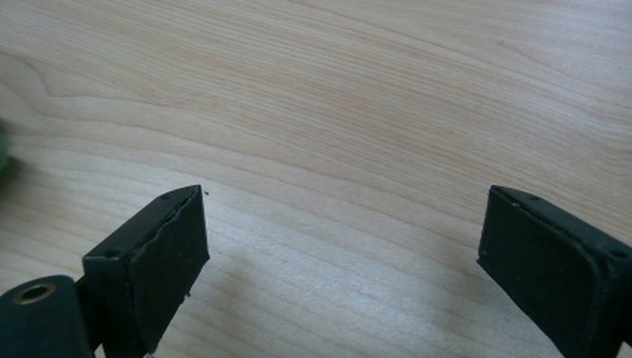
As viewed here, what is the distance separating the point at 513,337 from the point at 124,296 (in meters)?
0.105

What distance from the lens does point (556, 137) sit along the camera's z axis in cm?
13.0

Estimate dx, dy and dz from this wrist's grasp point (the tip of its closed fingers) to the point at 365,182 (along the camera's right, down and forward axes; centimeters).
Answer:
(1.0, -0.5, 1.1)

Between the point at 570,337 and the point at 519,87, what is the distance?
4.53 inches

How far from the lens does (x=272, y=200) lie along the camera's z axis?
12.1 centimetres

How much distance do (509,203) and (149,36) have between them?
180 mm

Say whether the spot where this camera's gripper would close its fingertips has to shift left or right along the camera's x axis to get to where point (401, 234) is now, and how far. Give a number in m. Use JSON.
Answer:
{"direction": "right", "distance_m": 0.021}

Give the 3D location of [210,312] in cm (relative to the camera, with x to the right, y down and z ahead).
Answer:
(-3.4, 4.3, 10.4)

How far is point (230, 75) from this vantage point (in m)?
0.153

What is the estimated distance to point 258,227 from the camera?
4.59 inches

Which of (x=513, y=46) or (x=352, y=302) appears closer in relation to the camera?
(x=352, y=302)

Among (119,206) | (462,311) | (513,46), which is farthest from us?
(513,46)

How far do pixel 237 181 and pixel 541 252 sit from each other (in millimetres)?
98

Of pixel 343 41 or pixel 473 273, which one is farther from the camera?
pixel 343 41

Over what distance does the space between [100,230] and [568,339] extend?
141 millimetres

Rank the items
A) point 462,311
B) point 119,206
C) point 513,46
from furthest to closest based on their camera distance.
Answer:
point 513,46 → point 119,206 → point 462,311

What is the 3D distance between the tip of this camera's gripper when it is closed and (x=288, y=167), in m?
0.027

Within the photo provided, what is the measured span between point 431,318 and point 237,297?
62mm

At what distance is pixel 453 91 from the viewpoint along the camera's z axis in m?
0.143

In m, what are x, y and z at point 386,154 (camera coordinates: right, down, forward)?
(0.028, -0.010, 0.129)

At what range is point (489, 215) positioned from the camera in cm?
8.5

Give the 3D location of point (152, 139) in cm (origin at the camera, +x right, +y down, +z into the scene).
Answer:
(-6.9, -1.7, 13.7)

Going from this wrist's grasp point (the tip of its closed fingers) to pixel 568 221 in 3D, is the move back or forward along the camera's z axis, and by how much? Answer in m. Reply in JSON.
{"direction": "back", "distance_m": 0.045}

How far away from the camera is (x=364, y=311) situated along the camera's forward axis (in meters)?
0.102

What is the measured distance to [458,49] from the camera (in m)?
0.156

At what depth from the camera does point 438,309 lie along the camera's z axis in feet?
0.334

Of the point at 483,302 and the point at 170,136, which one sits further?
the point at 170,136
